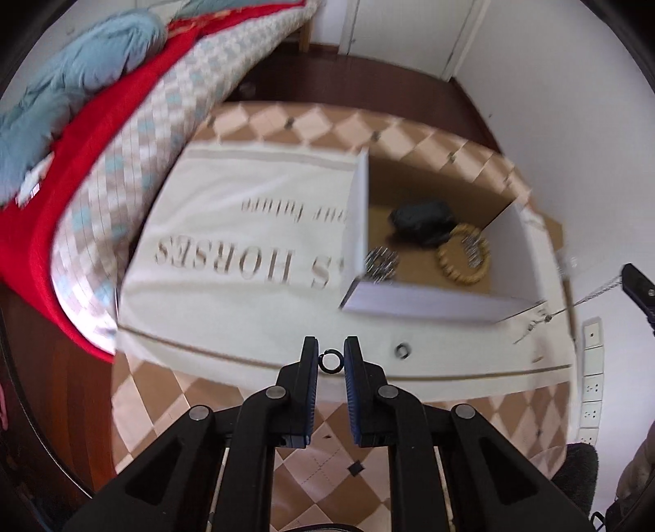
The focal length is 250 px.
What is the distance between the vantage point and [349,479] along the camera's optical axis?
161mm

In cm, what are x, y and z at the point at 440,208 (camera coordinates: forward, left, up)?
(20.7, -10.1, 6.3)

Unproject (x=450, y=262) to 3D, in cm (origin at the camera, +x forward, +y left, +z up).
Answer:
(24.6, -12.9, 1.6)

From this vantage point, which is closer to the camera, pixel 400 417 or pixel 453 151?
pixel 400 417

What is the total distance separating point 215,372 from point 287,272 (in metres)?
0.11

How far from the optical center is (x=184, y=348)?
18.4 centimetres

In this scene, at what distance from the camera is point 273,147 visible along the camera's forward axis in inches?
10.90

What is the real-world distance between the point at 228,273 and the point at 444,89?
209.6 cm

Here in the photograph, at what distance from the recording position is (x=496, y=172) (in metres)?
0.33

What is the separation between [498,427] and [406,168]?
0.925ft

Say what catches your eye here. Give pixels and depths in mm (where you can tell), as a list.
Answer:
- tabletop [254,303]: 207 mm
- thin chain [590,296]
- small black ring [330,362]

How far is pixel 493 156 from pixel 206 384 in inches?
21.06

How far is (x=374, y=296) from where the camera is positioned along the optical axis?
17.7 centimetres

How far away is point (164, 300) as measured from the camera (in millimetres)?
196

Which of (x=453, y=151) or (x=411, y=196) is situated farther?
(x=453, y=151)

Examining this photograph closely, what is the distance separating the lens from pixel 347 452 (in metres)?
0.17

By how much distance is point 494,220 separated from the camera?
0.804ft

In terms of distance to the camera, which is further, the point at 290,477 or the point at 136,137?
the point at 136,137
